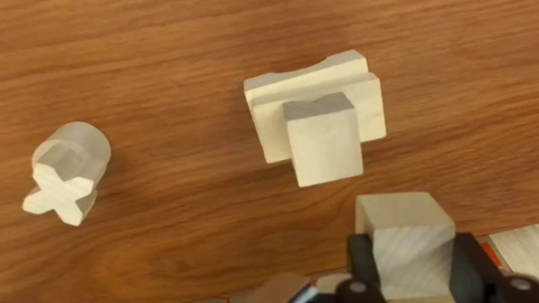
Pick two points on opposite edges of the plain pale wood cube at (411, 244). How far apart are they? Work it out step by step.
True size ≈ 2.8 cm
Opposite edges: (373, 247), (453, 242)
Apparent size = √((453 - 373)² + (247 - 242)²) = 80 px
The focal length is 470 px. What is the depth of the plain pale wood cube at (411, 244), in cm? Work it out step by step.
Depth = focal length × true size / apparent size = 470 × 2.8 / 80 = 16.4 cm
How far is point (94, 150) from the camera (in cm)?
23.6
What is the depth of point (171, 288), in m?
0.302
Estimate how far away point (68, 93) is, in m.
0.240
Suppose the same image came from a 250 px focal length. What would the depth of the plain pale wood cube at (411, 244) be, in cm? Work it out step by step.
Depth = focal length × true size / apparent size = 250 × 2.8 / 80 = 8.8 cm
